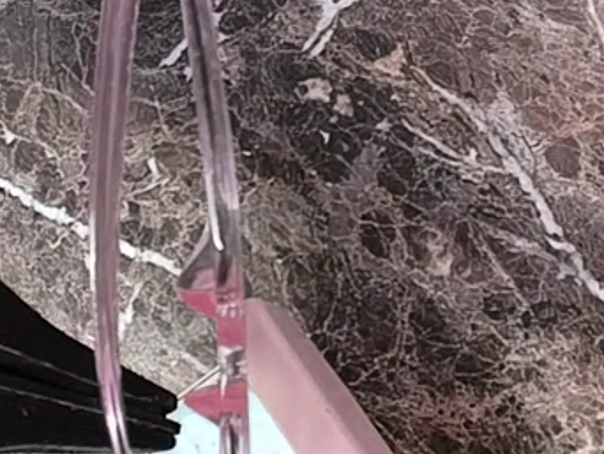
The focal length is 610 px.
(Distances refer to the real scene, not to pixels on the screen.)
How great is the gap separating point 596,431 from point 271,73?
207 millimetres

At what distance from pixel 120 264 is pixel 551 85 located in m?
0.207

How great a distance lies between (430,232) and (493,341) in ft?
0.166

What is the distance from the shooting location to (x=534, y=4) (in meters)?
0.249

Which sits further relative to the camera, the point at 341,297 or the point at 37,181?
the point at 37,181

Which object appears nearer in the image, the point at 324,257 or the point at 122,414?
the point at 122,414

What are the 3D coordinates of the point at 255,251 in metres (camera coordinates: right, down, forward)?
(-0.020, 0.010, 0.256)

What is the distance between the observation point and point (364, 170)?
25.2 centimetres

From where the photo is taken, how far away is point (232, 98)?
272 mm

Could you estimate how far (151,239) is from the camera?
0.268 meters

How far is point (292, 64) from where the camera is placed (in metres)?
0.269

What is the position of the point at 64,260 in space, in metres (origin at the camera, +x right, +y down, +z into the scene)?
(-0.114, 0.017, 0.276)

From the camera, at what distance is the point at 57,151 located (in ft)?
0.950

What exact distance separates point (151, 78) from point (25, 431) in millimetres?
225

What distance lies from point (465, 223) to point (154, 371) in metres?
0.146

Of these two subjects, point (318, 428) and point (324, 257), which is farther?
point (324, 257)

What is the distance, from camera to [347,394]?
178 millimetres

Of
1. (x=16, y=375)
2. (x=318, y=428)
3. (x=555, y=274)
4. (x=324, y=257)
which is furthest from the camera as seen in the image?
(x=324, y=257)

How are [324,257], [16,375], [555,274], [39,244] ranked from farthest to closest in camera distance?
1. [39,244]
2. [324,257]
3. [555,274]
4. [16,375]

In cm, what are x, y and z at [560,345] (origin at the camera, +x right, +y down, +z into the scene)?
(10.2, 4.6, 22.1)

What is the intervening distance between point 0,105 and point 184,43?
0.115 meters

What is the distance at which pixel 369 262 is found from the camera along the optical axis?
24.4 centimetres

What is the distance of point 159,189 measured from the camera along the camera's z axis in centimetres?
27.2
